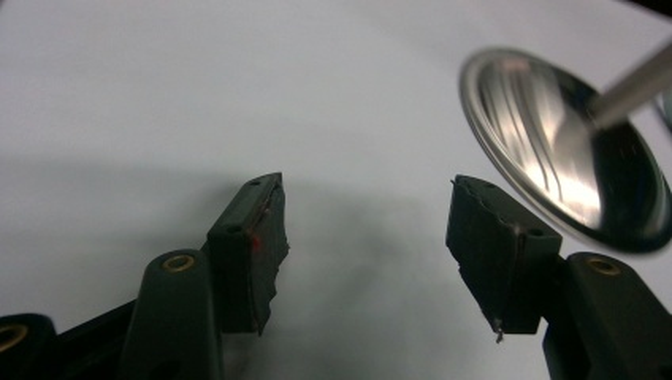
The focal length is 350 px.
If I drew a straight line from the point at (162, 154) to the point at (317, 363), how long would it be?
(A) 0.08 m (B) 0.21 m (C) 0.13 m
A
From the camera's point of view, which is nearer: the point at (590, 56) or the point at (317, 363)?
(A) the point at (317, 363) (B) the point at (590, 56)
A
Assess if the point at (512, 32) is at a larger distance from the camera than the point at (347, 60).
(A) No (B) Yes
B
How far off is the point at (512, 32) from the point at (260, 233)?
(A) 0.06 m (B) 0.13 m (C) 0.28 m
C
Can you tell how far the point at (430, 18) is from the camera?
(A) 0.32 m (B) 0.22 m
B
Find the real distance, not the image one, between the point at (347, 60) and the point at (590, 56).
(A) 0.26 m (B) 0.12 m
A
At what distance from the camera does the point at (162, 154) appear?
(A) 0.02 m (B) 0.05 m (C) 0.11 m
C
